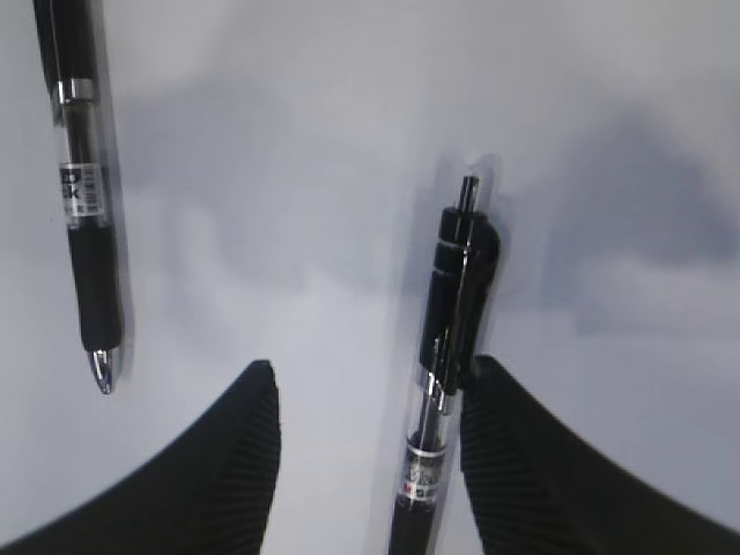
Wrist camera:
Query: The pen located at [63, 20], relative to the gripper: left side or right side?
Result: Left for the pen located at [63, 20].
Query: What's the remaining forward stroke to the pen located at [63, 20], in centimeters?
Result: Still 7.1 centimeters.
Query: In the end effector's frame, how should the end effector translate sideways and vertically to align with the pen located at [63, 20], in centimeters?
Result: Shift 8.1 centimeters to the left and 6.7 centimeters up.
